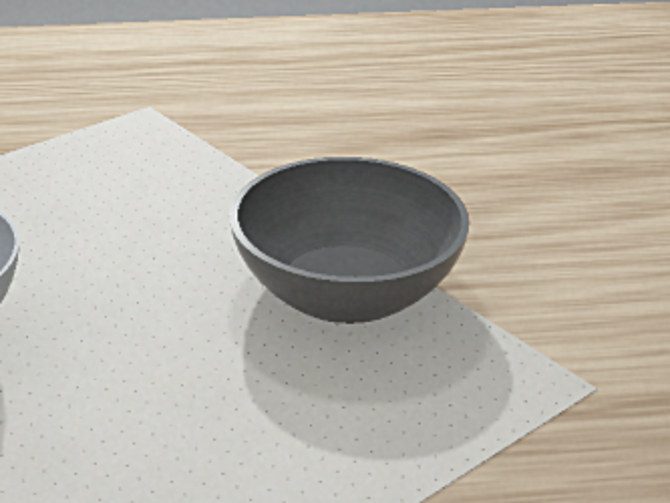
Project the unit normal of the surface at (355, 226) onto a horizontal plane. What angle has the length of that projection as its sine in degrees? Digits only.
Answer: 48
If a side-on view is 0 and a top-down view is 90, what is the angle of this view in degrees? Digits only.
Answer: 33
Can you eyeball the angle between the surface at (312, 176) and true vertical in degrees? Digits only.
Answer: 13
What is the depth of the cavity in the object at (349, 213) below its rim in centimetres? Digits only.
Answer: 4.1
